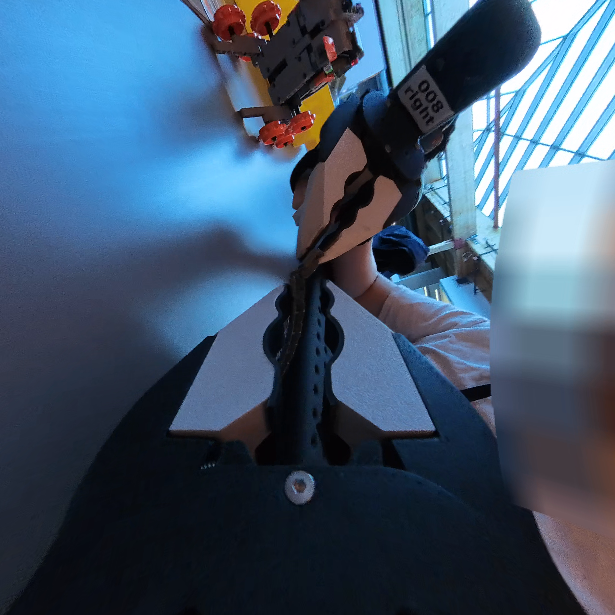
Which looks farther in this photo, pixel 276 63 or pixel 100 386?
pixel 276 63

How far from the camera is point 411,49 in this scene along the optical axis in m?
4.982

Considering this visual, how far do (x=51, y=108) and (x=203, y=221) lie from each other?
0.276ft

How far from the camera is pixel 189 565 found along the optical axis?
4.1cm

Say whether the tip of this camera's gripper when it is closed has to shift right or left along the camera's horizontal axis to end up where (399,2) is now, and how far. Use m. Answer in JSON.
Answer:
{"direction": "right", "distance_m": 1.703}

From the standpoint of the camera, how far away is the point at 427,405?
0.070 meters

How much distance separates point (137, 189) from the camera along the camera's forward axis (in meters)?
0.134

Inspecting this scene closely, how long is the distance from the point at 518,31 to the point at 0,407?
270mm

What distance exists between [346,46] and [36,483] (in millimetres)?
399

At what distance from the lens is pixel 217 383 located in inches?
3.00

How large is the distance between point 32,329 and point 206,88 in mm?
266

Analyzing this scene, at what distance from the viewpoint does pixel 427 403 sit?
0.070m

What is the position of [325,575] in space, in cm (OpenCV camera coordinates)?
(0.3, 4.2, 4.0)

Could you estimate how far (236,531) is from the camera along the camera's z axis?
0.045 metres

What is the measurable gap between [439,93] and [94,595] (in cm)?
27.1

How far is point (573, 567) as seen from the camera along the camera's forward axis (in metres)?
0.214

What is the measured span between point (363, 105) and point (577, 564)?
1.322 ft

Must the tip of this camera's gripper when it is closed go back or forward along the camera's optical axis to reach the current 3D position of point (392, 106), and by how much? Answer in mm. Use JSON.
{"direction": "forward", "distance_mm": 51}

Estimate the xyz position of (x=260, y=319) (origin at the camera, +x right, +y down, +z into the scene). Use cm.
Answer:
(-1.9, 0.5, 10.3)

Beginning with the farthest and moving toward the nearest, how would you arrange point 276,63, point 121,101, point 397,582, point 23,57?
point 276,63, point 121,101, point 23,57, point 397,582

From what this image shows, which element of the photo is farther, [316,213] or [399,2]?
[399,2]

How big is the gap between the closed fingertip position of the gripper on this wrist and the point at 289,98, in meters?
0.324

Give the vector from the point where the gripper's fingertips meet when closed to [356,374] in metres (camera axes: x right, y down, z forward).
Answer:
(0.016, 0.035, -0.074)

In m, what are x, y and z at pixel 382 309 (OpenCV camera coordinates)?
(0.136, 0.003, 0.469)

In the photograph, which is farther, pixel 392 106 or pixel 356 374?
pixel 392 106

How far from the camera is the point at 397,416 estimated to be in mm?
67

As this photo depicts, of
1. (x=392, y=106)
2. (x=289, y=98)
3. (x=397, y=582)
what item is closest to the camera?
(x=397, y=582)
